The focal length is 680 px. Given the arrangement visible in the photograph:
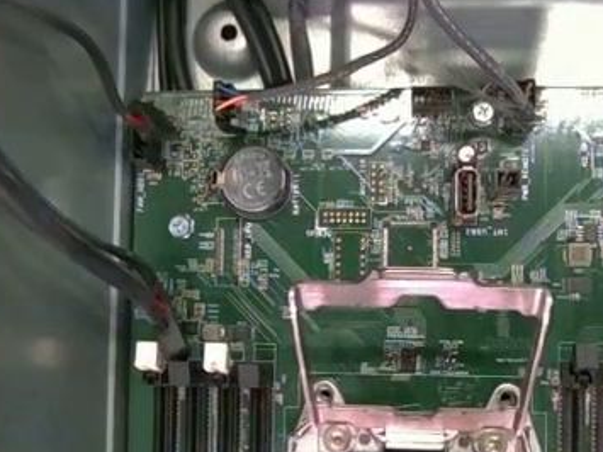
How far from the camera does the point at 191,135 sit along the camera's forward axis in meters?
0.213

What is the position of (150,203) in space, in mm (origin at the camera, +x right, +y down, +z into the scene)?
(-46, -7, 214)

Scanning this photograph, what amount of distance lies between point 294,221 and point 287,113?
0.109ft

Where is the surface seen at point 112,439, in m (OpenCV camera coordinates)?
(-0.058, 0.066, 0.207)

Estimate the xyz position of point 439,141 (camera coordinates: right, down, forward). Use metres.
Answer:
(0.042, -0.026, 0.206)

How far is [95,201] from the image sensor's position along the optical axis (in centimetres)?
20.3

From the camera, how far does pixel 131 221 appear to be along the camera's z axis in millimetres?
215

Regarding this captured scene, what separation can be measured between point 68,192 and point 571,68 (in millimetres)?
153

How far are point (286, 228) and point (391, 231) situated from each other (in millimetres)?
32

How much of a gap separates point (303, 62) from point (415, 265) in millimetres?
72

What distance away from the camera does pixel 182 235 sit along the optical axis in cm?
21.2

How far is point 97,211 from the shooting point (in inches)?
8.02

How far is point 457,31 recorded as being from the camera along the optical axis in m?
0.207

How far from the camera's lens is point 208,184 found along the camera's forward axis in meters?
0.211

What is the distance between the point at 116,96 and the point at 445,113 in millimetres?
95

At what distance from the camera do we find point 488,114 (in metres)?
0.205

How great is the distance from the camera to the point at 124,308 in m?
0.210

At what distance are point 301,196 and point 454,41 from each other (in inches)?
2.64
